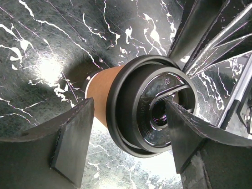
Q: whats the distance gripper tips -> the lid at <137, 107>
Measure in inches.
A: around 0.9 in
